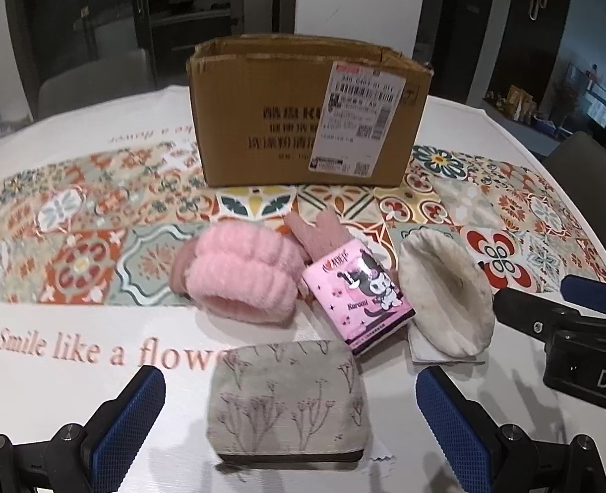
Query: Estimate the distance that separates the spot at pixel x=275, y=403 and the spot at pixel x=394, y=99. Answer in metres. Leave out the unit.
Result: 0.283
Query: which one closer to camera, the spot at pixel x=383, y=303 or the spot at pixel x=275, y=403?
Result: spot at pixel x=275, y=403
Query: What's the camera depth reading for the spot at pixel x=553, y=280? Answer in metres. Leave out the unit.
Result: 0.284
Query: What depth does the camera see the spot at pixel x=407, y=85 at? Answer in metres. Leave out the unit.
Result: 0.256
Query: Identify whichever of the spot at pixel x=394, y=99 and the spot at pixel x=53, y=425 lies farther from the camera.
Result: spot at pixel x=394, y=99
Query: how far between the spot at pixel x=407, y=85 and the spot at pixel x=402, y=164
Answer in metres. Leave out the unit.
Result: 0.099
